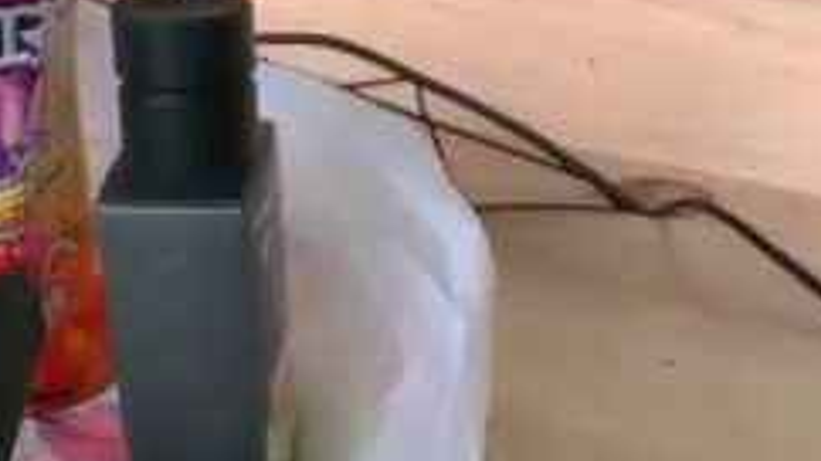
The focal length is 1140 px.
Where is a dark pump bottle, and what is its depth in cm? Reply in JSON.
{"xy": [188, 208], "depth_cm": 24.7}
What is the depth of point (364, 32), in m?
0.601
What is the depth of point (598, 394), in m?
0.374
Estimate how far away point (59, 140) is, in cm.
33.0
